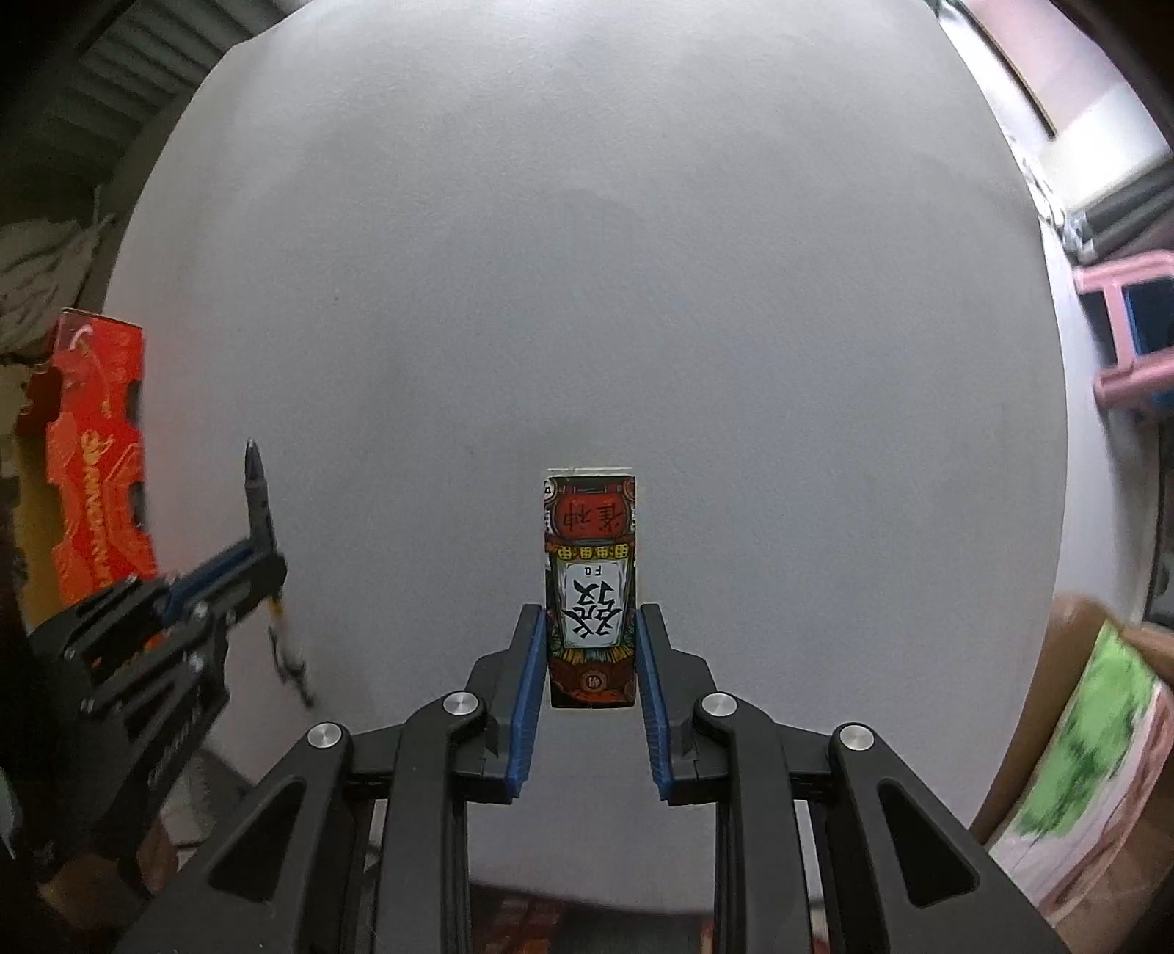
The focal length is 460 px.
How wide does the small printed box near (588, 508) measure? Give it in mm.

22 millimeters

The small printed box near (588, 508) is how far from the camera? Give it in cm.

11.0 centimeters

